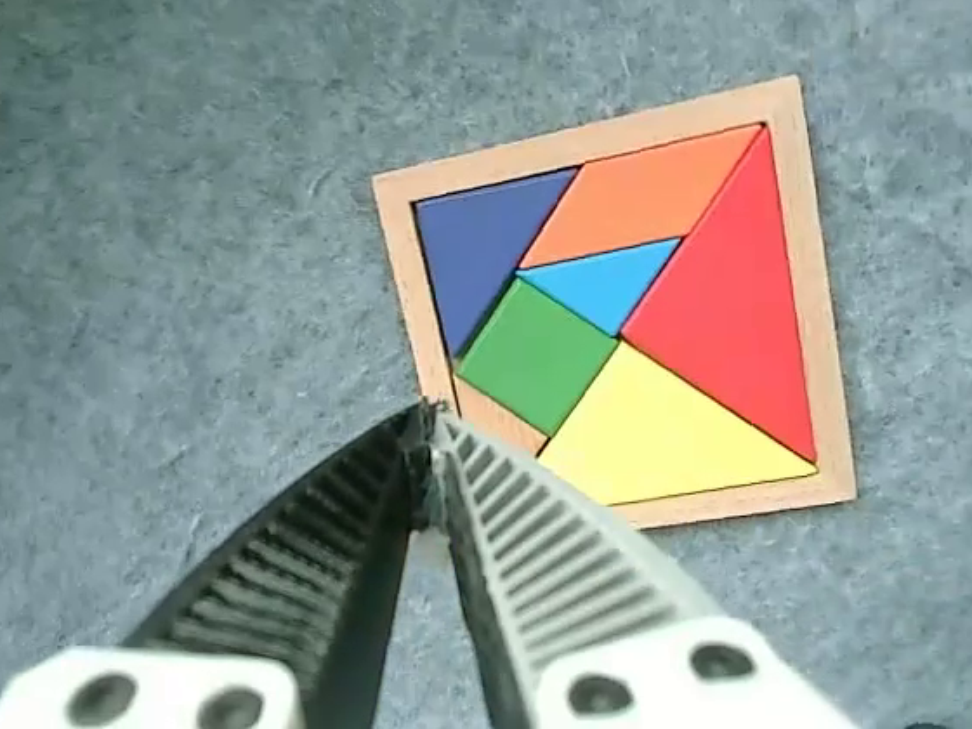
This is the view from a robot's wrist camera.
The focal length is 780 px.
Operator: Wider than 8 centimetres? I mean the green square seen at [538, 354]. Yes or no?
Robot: No
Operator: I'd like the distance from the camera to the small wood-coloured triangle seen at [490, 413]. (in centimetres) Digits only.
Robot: 23.7
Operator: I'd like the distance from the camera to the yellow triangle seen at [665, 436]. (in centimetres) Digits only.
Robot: 23.1
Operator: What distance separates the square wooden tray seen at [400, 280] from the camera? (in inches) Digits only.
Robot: 9.2
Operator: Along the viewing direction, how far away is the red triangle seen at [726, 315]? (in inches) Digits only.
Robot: 8.7
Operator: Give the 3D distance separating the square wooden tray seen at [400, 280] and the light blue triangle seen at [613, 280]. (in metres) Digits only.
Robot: 0.062
